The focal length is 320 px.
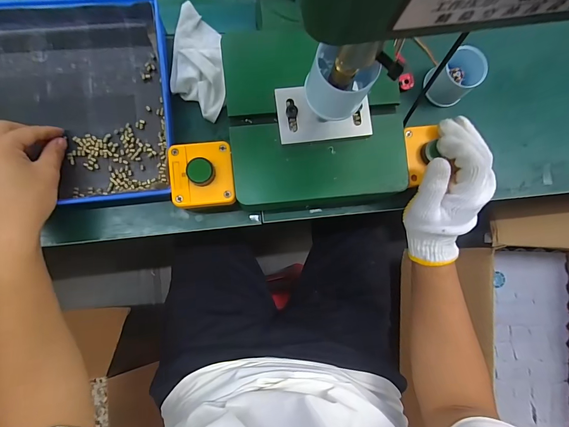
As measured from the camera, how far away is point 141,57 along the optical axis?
412 mm

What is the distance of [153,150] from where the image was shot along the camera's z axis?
40.1 centimetres

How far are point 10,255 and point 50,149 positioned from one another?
12.8 centimetres

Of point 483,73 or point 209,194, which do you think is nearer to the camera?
point 209,194

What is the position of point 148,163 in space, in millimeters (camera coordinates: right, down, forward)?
(-168, -61, 401)

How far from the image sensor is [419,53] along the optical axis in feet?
1.441

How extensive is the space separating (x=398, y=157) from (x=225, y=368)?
0.388 meters

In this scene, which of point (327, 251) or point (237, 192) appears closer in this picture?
point (237, 192)

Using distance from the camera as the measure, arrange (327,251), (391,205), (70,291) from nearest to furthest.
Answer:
(391,205) < (327,251) < (70,291)

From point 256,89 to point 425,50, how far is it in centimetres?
24.8

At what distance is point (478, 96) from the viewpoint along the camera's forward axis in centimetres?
45.0

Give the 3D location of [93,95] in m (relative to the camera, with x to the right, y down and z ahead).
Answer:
(-0.237, -0.145, 0.406)

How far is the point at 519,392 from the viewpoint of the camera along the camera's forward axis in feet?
3.212

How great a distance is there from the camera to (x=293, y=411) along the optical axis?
0.371 meters

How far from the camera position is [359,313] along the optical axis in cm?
54.1

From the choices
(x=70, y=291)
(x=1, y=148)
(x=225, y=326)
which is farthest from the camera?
(x=70, y=291)

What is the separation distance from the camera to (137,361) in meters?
0.739

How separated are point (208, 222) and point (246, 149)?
0.114 meters

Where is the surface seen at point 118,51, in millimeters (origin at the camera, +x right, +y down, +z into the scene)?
(-206, -200, 411)

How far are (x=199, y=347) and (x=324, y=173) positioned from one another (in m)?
0.354

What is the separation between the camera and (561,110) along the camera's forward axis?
45.4cm

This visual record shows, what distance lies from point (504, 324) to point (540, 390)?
0.229m

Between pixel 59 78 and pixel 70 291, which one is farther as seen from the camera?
pixel 70 291
